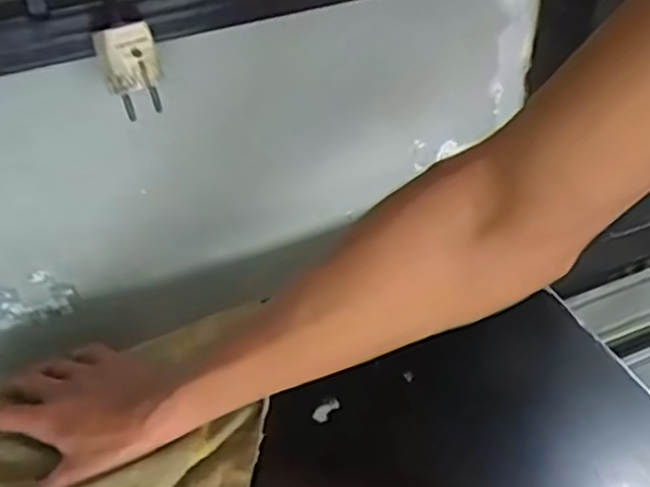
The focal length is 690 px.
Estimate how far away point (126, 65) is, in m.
0.408
